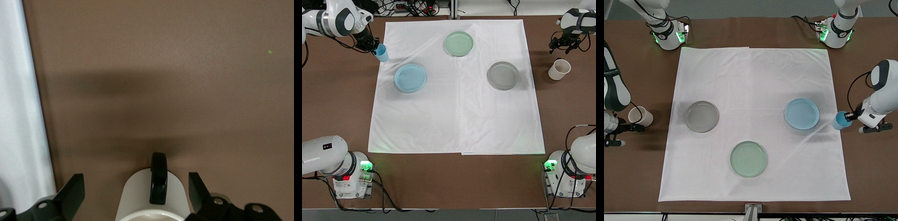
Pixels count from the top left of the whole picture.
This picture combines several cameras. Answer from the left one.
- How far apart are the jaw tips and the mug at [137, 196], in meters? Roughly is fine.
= 0.04
